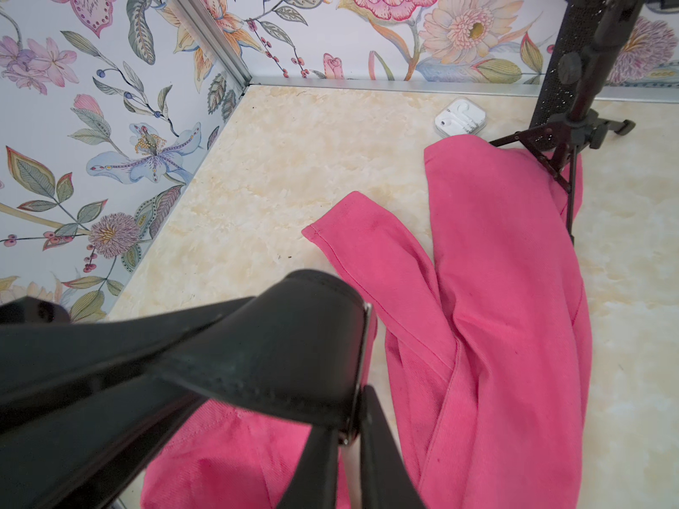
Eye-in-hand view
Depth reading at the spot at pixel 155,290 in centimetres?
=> 54 centimetres.
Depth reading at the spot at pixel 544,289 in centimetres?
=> 27 centimetres.
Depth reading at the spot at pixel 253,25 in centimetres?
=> 57 centimetres.
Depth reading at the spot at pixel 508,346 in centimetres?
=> 28 centimetres.
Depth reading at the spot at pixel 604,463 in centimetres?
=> 24 centimetres.
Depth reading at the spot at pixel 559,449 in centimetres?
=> 24 centimetres.
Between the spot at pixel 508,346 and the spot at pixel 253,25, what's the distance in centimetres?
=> 68 centimetres.
